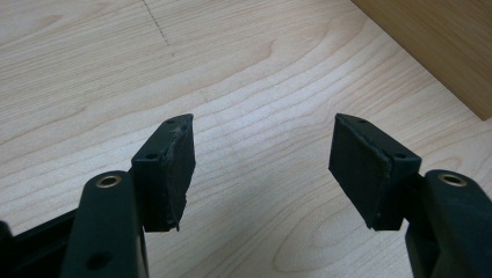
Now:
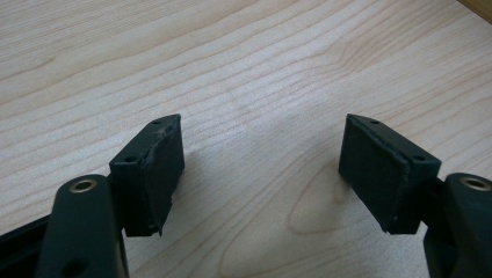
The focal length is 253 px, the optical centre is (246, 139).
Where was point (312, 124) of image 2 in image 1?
[298, 178]
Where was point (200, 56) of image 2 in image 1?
[207, 111]
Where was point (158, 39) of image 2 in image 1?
[173, 94]
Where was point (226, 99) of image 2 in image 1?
[228, 152]
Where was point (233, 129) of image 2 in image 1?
[233, 179]
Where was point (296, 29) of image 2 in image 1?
[290, 90]
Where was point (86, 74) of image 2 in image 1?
[112, 124]
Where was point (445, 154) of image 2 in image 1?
hidden
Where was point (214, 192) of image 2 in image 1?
[215, 234]
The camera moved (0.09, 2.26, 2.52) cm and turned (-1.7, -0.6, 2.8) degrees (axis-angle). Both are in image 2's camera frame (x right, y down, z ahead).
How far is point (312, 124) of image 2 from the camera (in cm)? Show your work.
Match in image 1: (298, 178)
Lens distortion: small
With the camera's turn undone = (298, 178) rotated by (1.7, 0.6, -2.8) degrees = (302, 168)
Shift in y = 168 - 124 = 44 px
Pixels from centre = 168 - 139 = 29 px
Depth = (focal length * move down - pixels from centre * move ahead) / shift = (253 * 2.26 - 29 * 2.52) / 44 = (571.78 - 73.08) / 44 = 498.7 / 44 = 11.3 cm
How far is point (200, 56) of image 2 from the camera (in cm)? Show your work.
Match in image 1: (207, 111)
Lens distortion: small
With the camera's turn undone = (207, 111) rotated by (1.7, 0.6, -2.8) degrees = (208, 105)
Shift in y = 105 - 56 = 49 px
Pixels from centre = 105 - 139 = -34 px
Depth = (focal length * move down - pixels from centre * move ahead) / shift = (253 * 2.26 - (-34) * 2.52) / 49 = (571.78 - (-85.68)) / 49 = 657.46 / 49 = 13.4 cm
